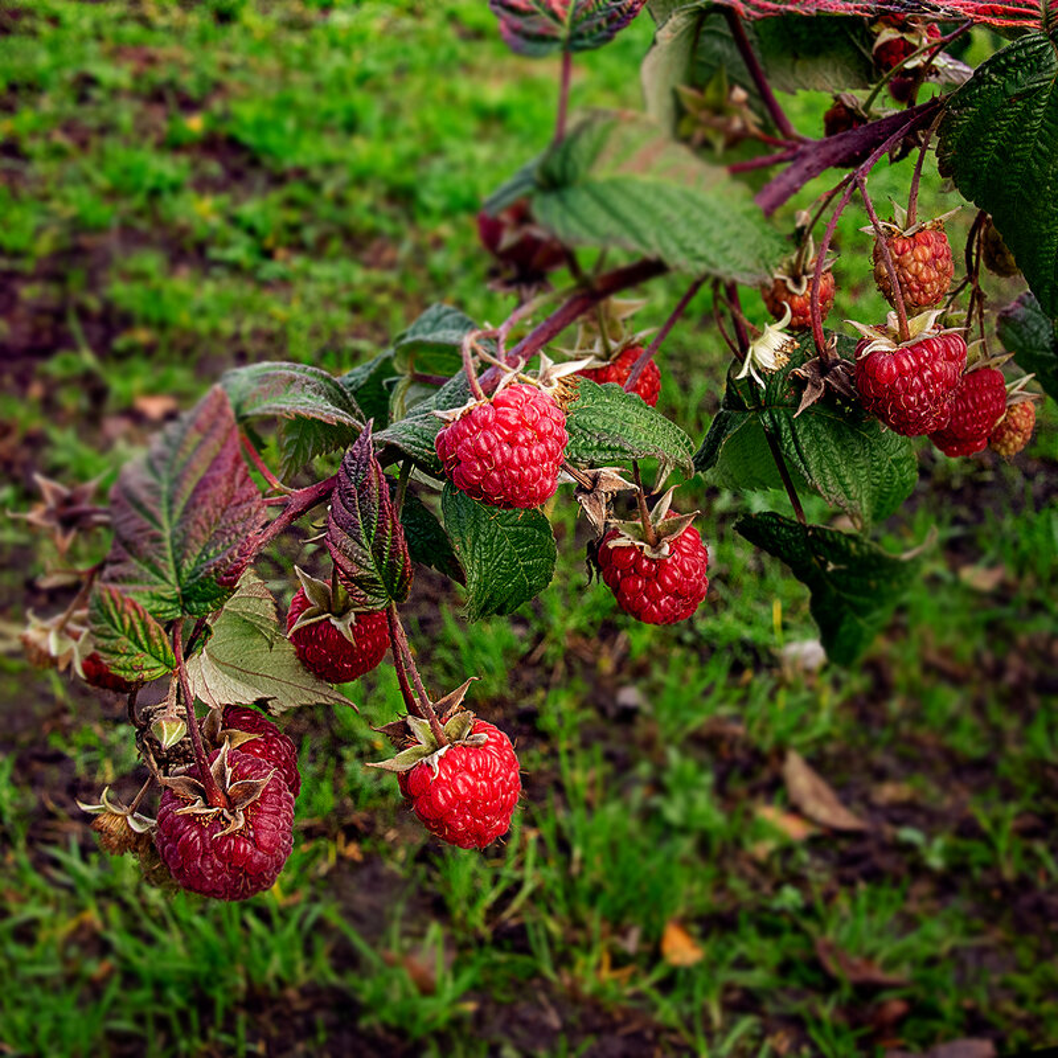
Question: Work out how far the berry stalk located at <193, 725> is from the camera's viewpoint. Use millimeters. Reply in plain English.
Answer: The depth is 241 millimeters.

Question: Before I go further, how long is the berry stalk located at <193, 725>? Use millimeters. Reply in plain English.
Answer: It's about 29 millimeters long.

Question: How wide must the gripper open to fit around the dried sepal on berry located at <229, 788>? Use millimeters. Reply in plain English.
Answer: About 15 millimeters.

